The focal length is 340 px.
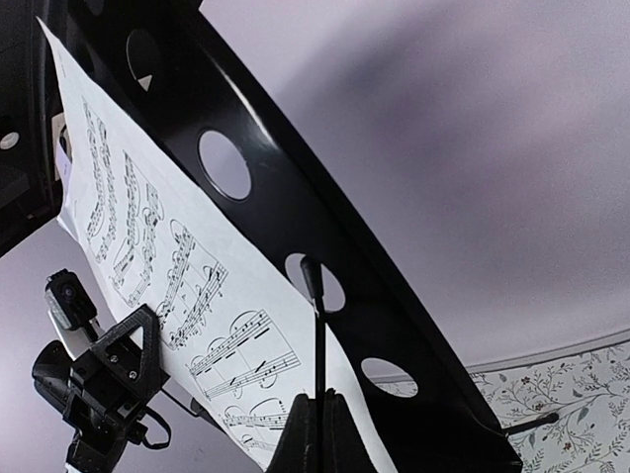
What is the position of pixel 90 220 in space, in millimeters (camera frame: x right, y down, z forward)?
(-171, -12, 219)

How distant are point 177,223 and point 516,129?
44.8cm

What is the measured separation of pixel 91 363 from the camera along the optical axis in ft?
0.733

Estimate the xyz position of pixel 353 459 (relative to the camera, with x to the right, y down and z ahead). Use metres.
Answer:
(0.008, 0.047, 0.060)

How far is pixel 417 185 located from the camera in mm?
536

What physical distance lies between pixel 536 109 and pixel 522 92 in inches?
1.17

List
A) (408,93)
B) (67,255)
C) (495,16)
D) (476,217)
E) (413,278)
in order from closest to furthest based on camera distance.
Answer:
(495,16) < (408,93) < (476,217) < (413,278) < (67,255)

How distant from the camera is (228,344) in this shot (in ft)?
0.571

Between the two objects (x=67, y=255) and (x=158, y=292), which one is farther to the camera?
(x=67, y=255)

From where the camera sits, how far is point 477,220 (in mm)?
506

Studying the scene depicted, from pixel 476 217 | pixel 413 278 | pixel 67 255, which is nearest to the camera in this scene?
pixel 476 217

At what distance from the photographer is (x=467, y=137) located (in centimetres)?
44.6

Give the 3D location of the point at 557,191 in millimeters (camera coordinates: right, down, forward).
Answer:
(355, -66, 404)

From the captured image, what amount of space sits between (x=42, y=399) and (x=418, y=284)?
36.42 inches

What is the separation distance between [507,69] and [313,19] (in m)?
0.307

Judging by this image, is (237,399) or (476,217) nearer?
(237,399)

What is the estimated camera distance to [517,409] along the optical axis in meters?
0.490

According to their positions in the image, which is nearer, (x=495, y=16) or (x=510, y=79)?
(x=495, y=16)

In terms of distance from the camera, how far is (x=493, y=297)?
22.14 inches

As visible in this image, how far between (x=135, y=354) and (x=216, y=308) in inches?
5.53

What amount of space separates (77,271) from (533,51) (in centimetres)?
103.9

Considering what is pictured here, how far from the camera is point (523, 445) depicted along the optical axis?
417 millimetres

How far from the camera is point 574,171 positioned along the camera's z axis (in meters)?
0.374
